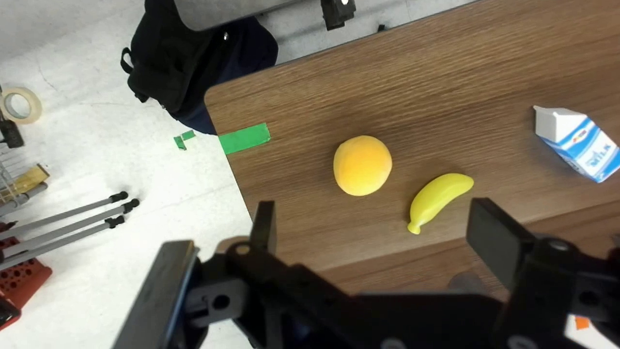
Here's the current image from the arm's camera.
Assess if the surface at [200, 206] is at a larger distance from the camera than the surface at [290, 208]. Answer yes or no.
=> yes
distance camera the surface at [291, 239]
(Unit: cm) A rough figure will do.
=> 49 cm
how far apart the surface at [374, 175] and the surface at [579, 306]
(Unit: cm) A rough figure will do.
=> 28 cm
Along the viewing direction, how far away is the surface at [374, 175]? (Unit: cm) A rough figure will do.
=> 40 cm
What distance is the surface at [127, 252] from the camera at? (Unit: cm) A rough figure will do.
=> 137 cm
Which of the two, the surface at [579, 306] or the surface at [284, 291], is further from the camera?
=> the surface at [579, 306]
